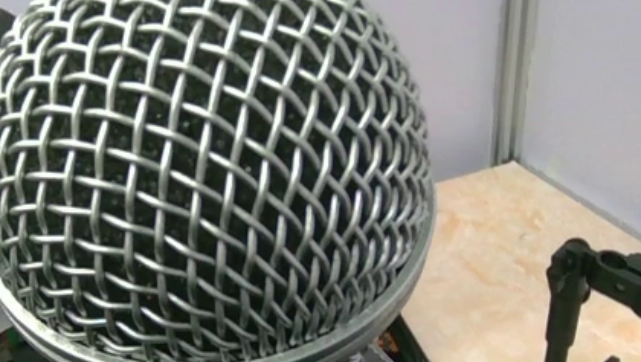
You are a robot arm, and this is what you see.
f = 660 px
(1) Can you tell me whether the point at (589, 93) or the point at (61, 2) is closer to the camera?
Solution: the point at (61, 2)
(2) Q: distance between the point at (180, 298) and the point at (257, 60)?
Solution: 1.0 in
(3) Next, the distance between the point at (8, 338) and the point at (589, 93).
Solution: 29.7 in
